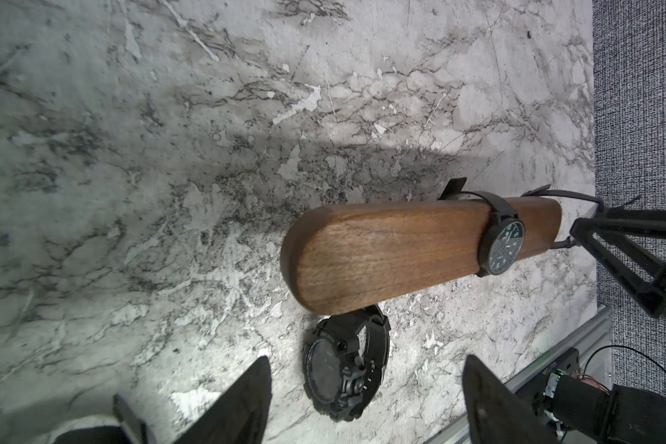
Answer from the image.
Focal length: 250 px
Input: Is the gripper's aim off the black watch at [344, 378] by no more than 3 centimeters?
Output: no
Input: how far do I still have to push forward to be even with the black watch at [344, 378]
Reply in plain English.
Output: In the pointing direction, the distance still to close between the jaws and the black watch at [344, 378] is 3.5 centimeters.
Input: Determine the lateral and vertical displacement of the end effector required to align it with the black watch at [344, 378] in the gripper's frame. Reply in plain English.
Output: The in-plane displacement from the gripper axis to the black watch at [344, 378] amounts to 1.1 centimeters to the left and 6.0 centimeters down.
